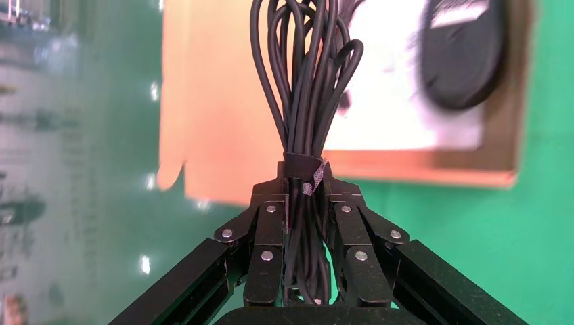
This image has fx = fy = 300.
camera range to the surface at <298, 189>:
147 millimeters
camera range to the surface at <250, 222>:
115 millimeters
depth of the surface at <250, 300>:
77 millimeters
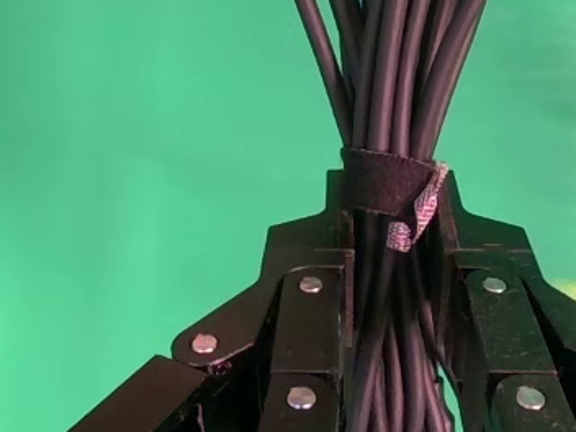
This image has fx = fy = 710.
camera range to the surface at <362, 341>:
148 millimeters
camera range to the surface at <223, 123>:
331 millimeters
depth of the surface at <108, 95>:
350 millimeters
